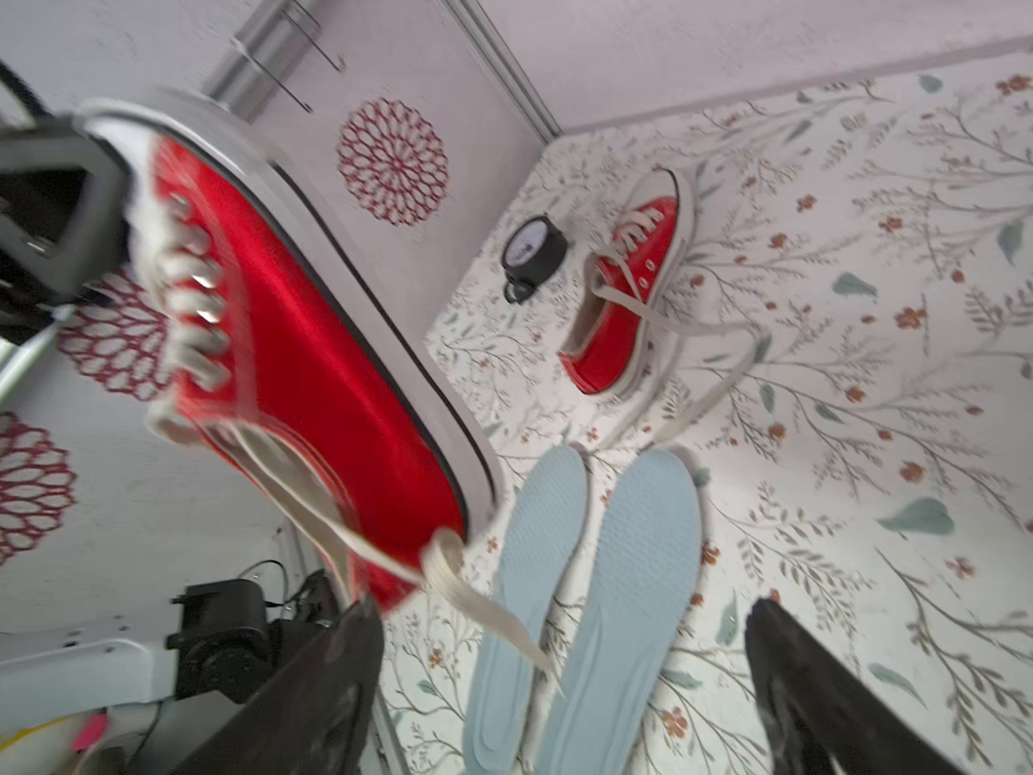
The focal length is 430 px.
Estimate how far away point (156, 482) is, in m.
0.61
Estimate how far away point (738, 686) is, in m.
0.26
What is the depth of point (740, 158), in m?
0.46
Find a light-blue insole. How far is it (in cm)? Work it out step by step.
Pixel: (645, 571)
Edge pixels: (584, 608), (676, 633)
Apparent span = sqrt((676 - 584)^2 + (633 - 608)^2) = 95 px
Physical span ≈ 6.9 cm
Depth = focal length * physical span / apparent span = 430 * 6.9 / 95 = 31.2 cm
